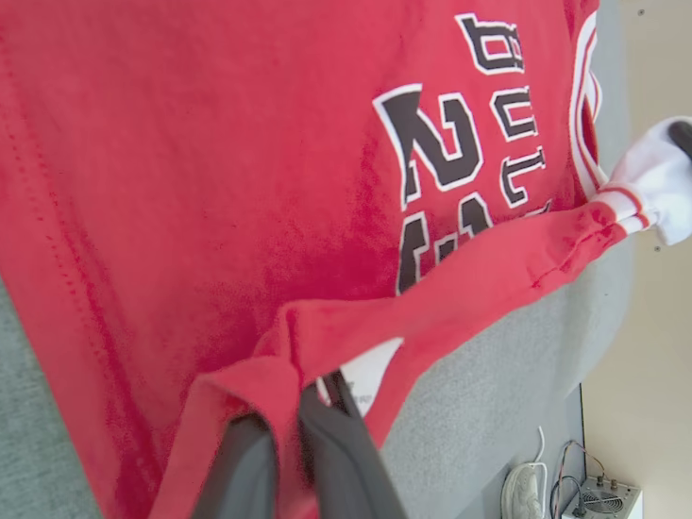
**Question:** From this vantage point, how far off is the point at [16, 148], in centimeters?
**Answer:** Around 9.8 cm

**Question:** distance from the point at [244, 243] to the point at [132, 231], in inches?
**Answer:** Around 1.4 in

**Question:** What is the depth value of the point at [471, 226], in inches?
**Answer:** Around 9.5 in

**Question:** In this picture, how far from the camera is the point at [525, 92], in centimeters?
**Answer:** Around 28.0 cm

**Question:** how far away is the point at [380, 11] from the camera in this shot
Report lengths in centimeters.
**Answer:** Around 19.0 cm

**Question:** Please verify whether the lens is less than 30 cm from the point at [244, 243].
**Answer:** Yes

